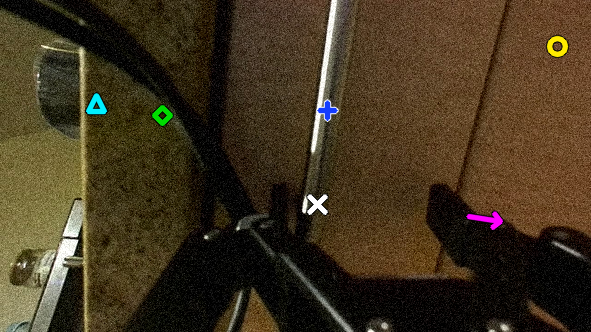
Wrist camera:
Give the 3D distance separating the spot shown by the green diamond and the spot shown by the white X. Approximately 0.069m.
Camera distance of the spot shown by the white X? Approximately 0.140m.
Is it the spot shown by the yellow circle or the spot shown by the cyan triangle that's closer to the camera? The spot shown by the cyan triangle.
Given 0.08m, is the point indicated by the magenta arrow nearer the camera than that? No.
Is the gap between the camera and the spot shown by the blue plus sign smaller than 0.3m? Yes.
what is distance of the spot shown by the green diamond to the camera Approximately 0.124m.
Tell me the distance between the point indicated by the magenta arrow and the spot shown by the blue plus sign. Approximately 0.075m.
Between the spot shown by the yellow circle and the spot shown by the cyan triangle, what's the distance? Approximately 0.200m.
